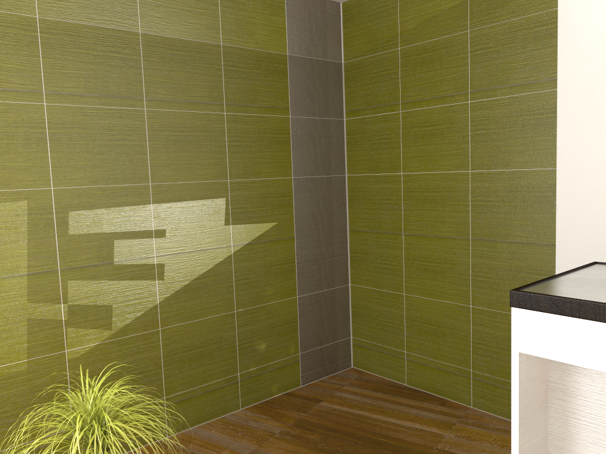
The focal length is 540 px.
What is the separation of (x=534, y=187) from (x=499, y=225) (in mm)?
305

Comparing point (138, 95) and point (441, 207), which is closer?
point (138, 95)

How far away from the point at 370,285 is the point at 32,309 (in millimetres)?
2258

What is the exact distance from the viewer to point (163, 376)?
10.3 ft

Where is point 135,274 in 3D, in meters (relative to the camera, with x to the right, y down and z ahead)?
(-0.93, 0.26, 2.99)

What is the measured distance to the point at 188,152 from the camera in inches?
125

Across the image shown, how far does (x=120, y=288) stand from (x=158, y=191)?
1.90 ft

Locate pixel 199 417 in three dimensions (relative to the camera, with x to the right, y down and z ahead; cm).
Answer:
(-64, 118, 331)

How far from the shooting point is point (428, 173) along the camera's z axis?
11.4ft

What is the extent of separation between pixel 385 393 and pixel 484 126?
1.88 metres

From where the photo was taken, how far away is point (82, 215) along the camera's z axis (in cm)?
279

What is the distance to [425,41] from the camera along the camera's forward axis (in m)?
3.41

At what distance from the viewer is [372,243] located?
3.92 metres

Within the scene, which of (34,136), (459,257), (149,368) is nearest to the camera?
(34,136)

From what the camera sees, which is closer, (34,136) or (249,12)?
(34,136)

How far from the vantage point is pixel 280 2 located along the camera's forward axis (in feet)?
11.7

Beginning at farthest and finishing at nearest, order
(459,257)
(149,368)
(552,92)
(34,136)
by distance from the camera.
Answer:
(459,257) → (149,368) → (552,92) → (34,136)

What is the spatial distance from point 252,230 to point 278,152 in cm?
55

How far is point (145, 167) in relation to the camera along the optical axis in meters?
3.00

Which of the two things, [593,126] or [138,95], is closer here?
[593,126]

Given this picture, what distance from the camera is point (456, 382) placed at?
3477 mm

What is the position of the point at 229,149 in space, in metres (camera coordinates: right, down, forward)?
(-0.46, -0.49, 3.35)

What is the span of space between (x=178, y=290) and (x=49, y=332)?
2.39 ft
